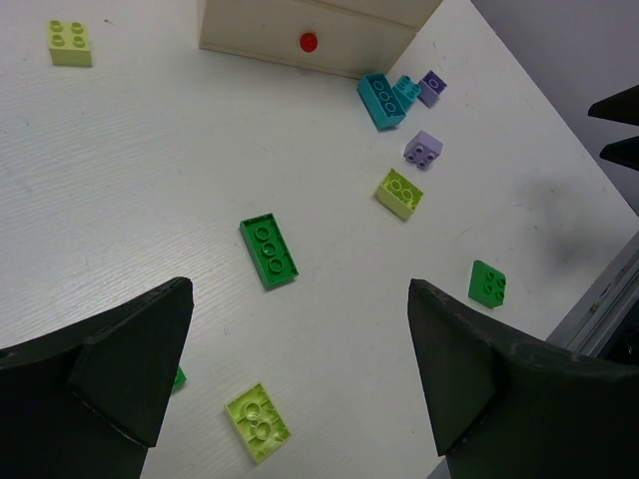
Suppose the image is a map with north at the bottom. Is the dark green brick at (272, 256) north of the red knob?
yes

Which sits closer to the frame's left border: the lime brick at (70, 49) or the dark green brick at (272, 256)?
the lime brick

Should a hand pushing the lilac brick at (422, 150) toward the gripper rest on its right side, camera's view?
yes

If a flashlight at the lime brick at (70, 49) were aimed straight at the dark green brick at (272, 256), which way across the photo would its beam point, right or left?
right

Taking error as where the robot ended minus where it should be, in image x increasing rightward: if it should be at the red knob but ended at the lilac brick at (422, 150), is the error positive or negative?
positive

